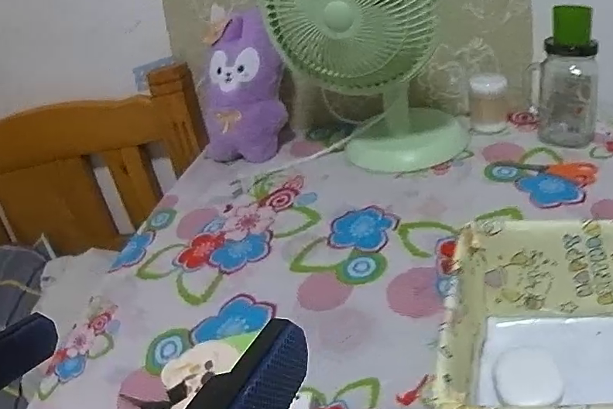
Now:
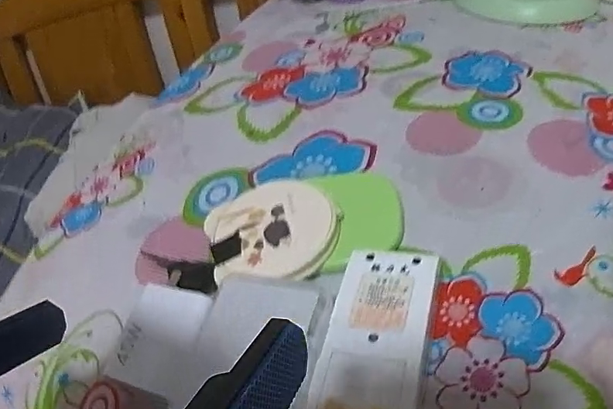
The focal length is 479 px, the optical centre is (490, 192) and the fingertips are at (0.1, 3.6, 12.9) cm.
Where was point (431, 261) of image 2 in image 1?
[307, 397]
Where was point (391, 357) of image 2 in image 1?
out of view
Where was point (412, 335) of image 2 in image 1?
out of view
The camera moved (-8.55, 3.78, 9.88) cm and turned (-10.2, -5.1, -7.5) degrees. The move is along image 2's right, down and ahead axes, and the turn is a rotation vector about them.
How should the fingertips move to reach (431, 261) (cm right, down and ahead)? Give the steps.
In image 1: (307, 397)
Lens distortion: too large to triangulate
Depth by eye ≈ 22.0 cm
Right of the camera = (x - centre x) · depth / focal length = (431 - 490) · 22.0 / 479 = -2.7 cm
Down from the camera = (y - centre y) · depth / focal length = (261 - 192) · 22.0 / 479 = 3.2 cm
From the fingertips = (right, down, depth) - fingertips = (-2.7, 3.2, 22.0) - (0.1, 3.6, 12.9) = (-2.8, -0.4, 9.1) cm
Is that point where the fingertips would close? no
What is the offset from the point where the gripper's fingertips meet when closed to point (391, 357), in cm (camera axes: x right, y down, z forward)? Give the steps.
In image 1: out of view, so can't triangulate
Depth by eye ≈ 18.2 cm
Right of the camera ≈ -4.0 cm
Down from the camera ≈ 6.6 cm
From the fingertips = (right, down, depth) - fingertips = (-4.0, 6.6, 18.2) - (0.1, 3.6, 12.9) = (-4.1, 3.0, 5.3) cm
Is that point where the fingertips would close? no
